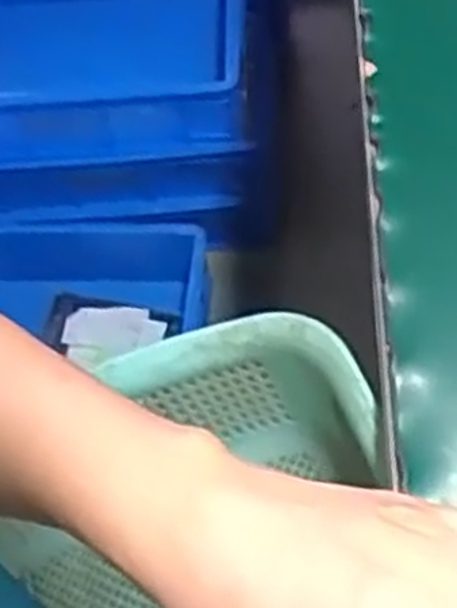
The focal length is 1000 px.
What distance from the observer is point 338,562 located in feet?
0.96

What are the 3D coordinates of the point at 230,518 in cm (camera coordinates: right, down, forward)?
(0.1, 6.3, 30.6)

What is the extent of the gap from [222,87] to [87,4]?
1.005 feet

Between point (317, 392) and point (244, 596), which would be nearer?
point (244, 596)

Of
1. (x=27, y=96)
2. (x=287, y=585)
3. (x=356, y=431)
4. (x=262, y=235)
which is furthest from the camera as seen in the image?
(x=262, y=235)

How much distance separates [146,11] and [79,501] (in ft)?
3.51

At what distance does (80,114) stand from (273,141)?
9.62 inches

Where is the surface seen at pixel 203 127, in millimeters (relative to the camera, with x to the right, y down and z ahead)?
(-29, -204, 1142)

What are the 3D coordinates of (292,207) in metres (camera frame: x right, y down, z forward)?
(0.080, -0.121, 1.232)

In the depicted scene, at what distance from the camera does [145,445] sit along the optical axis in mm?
332

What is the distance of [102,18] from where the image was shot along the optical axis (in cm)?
130.2

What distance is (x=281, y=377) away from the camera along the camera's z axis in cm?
45.2

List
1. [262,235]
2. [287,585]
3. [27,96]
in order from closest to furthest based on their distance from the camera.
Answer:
[287,585]
[27,96]
[262,235]

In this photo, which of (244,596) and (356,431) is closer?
(244,596)

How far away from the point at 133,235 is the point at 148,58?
0.842ft

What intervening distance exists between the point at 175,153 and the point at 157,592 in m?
0.91

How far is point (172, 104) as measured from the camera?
1.11 metres

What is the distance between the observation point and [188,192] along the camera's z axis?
123.9 cm

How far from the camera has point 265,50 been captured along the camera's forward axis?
134.0 centimetres

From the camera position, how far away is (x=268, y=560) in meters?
0.29

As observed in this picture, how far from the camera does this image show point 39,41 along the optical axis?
131.4cm

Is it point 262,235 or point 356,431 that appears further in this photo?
point 262,235

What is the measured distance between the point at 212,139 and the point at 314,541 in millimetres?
897
